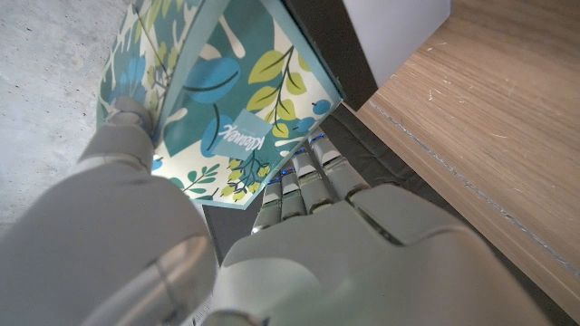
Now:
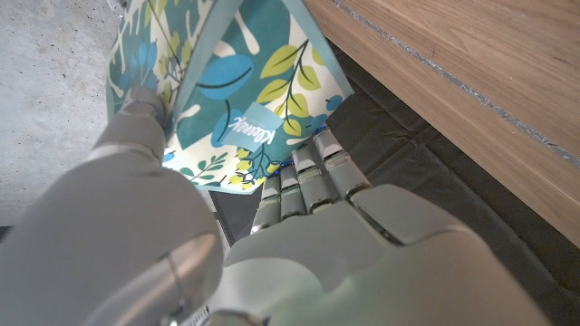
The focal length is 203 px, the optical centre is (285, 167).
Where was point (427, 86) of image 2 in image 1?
[404, 143]
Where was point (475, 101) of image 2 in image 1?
[442, 165]
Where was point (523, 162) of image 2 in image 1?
[494, 224]
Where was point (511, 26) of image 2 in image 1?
[447, 121]
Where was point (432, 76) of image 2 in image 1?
[406, 137]
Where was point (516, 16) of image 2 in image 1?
[447, 116]
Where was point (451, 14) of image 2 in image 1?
[405, 100]
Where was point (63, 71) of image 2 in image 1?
[84, 110]
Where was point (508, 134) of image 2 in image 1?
[475, 198]
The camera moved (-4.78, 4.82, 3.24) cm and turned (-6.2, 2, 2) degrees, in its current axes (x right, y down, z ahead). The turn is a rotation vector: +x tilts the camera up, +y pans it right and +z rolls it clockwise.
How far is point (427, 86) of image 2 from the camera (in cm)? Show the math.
Same point in image 1: (404, 143)
Lens distortion: small, but non-square pixels can throw off triangulation
Depth by eye ~ 43.0 cm
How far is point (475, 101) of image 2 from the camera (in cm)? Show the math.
Same point in image 1: (442, 165)
Lens distortion: small
Without the rotation = (442, 165) rotated by (6.2, -2, -2) degrees = (432, 138)
Disparity in x = 432 - 475 = -43 px
Pixels from centre = 432 - 285 = 147 px
Depth = (focal length * move right - pixels from centre * move ahead) / disparity = (203 * (-4.78) - 147 * 3.24) / (-43) = (-970.34 - 476.28) / (-43) = -1446.62 / (-43) = 33.6 cm
